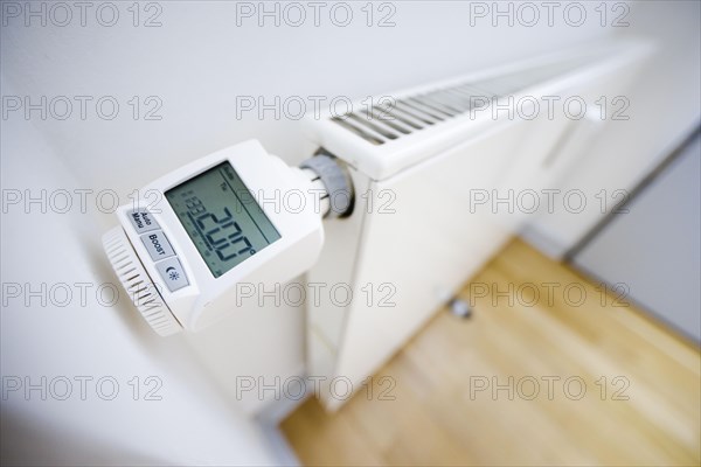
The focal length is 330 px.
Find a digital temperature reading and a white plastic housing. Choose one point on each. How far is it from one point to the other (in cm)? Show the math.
Digital temperature reading: pixel (221, 217), depth ≈ 12.8 cm
White plastic housing: pixel (251, 269), depth ≈ 11.6 cm
Difference across the image ≈ 2.4 cm
Depth difference = 12.8 - 11.6 = 1.2 cm
Total distance = √(difference across the image² + depth difference²) = √(2.4² + 1.2²) = 2.7 cm
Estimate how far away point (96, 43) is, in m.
0.115
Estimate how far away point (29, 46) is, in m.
0.106
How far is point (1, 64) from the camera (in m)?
0.106
